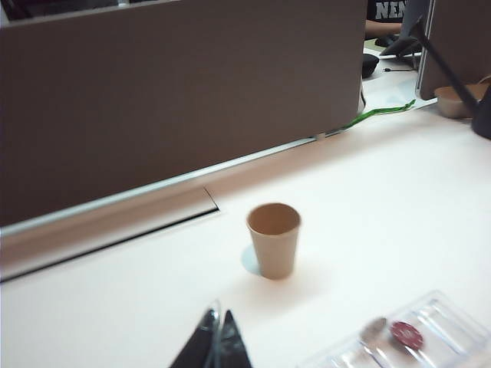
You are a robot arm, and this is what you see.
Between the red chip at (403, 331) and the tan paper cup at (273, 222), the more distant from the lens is the tan paper cup.
